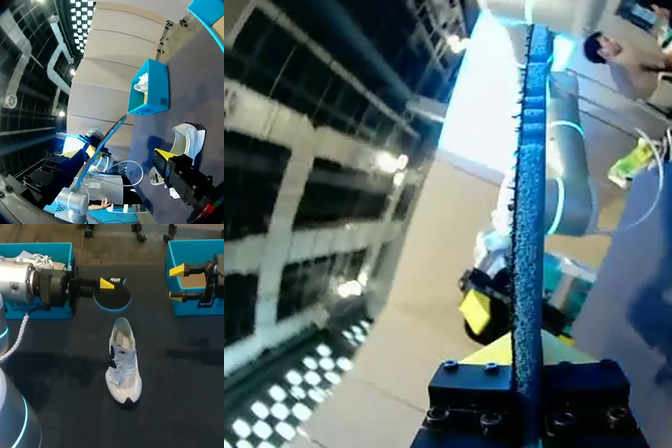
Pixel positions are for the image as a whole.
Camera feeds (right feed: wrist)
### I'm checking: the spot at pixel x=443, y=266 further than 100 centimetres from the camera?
yes

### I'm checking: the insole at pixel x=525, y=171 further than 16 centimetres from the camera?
no

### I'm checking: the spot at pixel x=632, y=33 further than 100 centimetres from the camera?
yes

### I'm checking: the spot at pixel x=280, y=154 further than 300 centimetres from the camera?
yes

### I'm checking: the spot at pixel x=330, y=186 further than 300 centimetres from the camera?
yes

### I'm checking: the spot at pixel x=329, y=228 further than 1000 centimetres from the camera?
no

